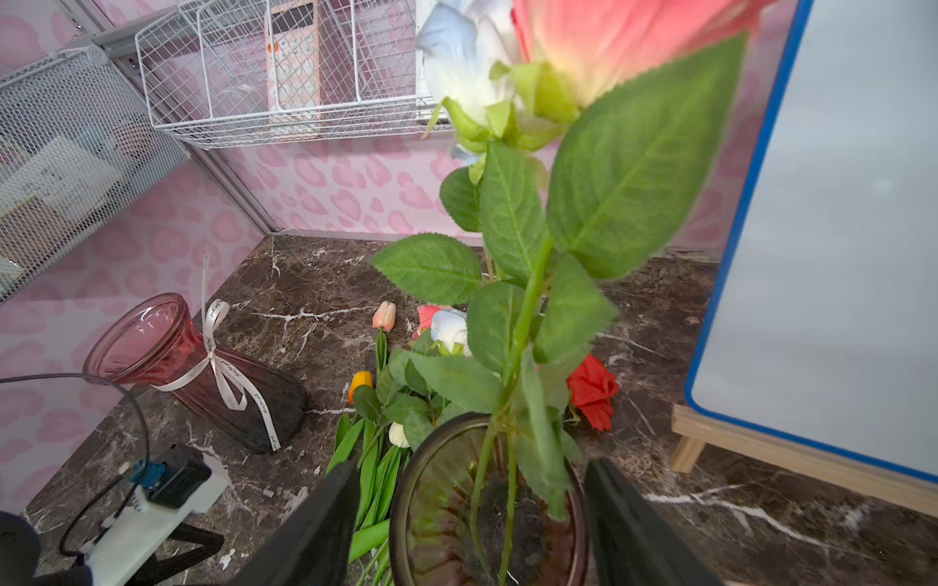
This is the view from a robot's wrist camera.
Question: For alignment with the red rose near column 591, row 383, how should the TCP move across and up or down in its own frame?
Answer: right: 134 mm / down: 152 mm

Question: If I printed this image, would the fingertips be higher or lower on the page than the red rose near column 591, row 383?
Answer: lower

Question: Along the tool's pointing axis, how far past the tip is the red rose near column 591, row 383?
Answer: 216 mm

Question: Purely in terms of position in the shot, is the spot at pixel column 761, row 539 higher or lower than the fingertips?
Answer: lower

